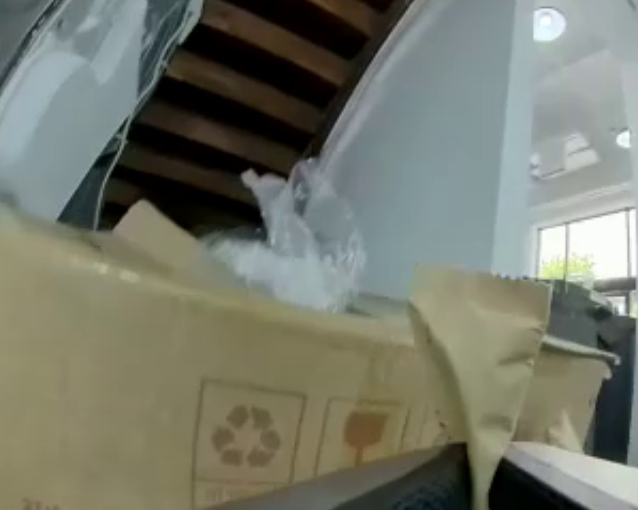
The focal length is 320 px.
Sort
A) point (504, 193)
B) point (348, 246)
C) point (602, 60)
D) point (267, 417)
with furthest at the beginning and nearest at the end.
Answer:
1. point (602, 60)
2. point (504, 193)
3. point (348, 246)
4. point (267, 417)

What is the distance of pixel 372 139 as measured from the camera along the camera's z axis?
1413 mm

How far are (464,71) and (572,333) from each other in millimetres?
884

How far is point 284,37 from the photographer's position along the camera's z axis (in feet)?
4.769

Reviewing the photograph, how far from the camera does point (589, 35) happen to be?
49.95 inches

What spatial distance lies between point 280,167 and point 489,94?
131.1cm

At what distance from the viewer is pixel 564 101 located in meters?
1.790

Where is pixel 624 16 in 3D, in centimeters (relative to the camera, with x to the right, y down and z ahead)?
(119.3, -118.5, 84.7)

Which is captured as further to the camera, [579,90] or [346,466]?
[579,90]

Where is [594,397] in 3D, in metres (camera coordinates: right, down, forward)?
(0.277, 0.155, 0.232)

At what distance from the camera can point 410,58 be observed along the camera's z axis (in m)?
1.326

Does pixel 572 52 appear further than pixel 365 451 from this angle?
Yes

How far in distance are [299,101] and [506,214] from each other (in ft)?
4.628

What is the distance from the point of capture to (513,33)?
0.677 meters

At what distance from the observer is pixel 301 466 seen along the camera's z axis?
0.531 feet

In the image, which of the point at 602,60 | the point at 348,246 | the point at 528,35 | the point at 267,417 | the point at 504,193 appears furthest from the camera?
the point at 602,60

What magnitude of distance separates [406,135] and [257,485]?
1113 mm

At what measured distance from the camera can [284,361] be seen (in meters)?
0.166

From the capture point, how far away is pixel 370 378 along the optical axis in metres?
0.174

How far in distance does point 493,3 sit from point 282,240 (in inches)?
43.29

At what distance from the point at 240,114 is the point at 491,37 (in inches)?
50.55

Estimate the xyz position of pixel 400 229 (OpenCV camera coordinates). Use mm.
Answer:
(224, -76, 914)

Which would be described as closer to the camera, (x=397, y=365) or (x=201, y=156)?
(x=397, y=365)
